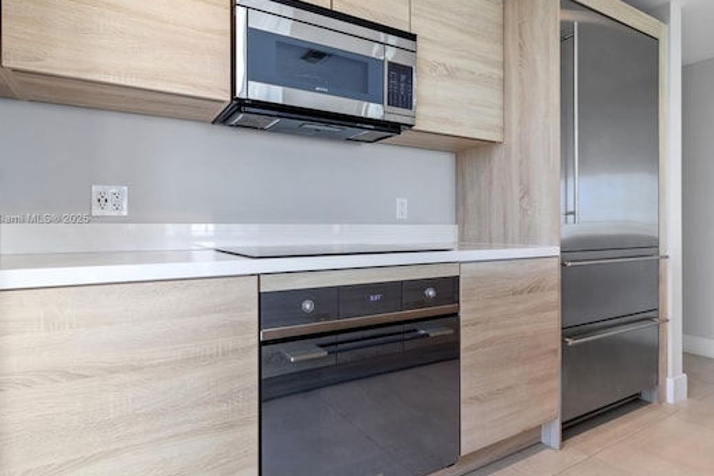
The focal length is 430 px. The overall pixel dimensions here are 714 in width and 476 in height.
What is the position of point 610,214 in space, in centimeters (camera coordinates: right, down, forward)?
(124, -12, 213)

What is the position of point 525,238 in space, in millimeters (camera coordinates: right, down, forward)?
(795, -3, 2050)

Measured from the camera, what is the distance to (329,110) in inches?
63.6

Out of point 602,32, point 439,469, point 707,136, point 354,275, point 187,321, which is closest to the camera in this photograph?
point 187,321

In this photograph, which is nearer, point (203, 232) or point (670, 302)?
point (203, 232)

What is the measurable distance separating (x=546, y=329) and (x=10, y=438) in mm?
1816

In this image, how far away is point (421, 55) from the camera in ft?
5.98

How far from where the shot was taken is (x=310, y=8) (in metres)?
1.53

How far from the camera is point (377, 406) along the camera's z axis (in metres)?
1.42

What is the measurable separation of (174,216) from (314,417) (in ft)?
3.04

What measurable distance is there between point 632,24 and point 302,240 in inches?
79.4

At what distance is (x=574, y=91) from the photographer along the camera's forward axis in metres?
1.97

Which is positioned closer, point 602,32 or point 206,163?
point 206,163

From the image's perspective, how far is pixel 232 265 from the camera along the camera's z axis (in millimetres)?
1146

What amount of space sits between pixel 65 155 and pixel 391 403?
1.41m

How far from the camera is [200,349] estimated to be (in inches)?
44.1

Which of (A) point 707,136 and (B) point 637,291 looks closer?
(B) point 637,291

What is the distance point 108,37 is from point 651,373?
2.88 meters

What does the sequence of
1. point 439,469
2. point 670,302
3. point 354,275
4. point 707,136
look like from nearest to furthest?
1. point 354,275
2. point 439,469
3. point 670,302
4. point 707,136

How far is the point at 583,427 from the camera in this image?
7.08 feet

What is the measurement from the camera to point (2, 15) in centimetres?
113

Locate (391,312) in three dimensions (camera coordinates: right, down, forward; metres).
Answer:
(0.11, 0.24, 1.42)

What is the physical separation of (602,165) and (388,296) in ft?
4.53
